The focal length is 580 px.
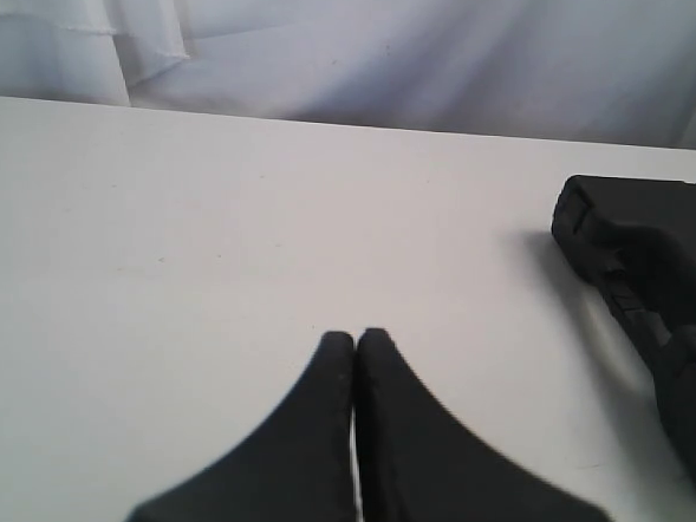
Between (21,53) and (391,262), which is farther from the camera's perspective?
(21,53)

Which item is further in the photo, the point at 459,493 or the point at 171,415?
the point at 171,415

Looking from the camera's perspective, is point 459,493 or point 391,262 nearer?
point 459,493

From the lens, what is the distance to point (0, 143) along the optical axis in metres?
0.60

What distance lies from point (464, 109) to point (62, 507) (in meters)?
0.73

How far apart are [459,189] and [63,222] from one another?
354mm

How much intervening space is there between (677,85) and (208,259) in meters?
0.73

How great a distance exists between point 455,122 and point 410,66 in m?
0.12

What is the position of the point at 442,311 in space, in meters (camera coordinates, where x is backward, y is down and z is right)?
(-0.414, 0.036, 0.067)

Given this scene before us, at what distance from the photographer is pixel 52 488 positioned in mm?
293

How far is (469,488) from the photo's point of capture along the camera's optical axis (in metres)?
0.06

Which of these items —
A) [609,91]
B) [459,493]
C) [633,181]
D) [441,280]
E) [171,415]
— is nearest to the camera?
[459,493]

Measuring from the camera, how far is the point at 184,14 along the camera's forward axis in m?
0.79

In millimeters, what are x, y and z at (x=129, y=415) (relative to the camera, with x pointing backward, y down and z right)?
(-330, 86, -121)

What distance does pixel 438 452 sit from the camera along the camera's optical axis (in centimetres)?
7.3

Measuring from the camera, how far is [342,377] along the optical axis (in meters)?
0.10

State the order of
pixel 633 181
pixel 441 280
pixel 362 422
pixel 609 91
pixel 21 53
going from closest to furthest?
pixel 362 422 < pixel 441 280 < pixel 633 181 < pixel 21 53 < pixel 609 91

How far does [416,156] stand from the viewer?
621 millimetres

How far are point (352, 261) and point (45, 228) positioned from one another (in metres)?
0.25

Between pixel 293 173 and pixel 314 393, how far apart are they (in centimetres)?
49.9

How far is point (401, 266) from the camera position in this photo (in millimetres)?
454

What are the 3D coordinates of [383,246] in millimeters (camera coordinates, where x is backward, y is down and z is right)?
(-476, -12, 29)

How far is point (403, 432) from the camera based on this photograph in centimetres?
7.8
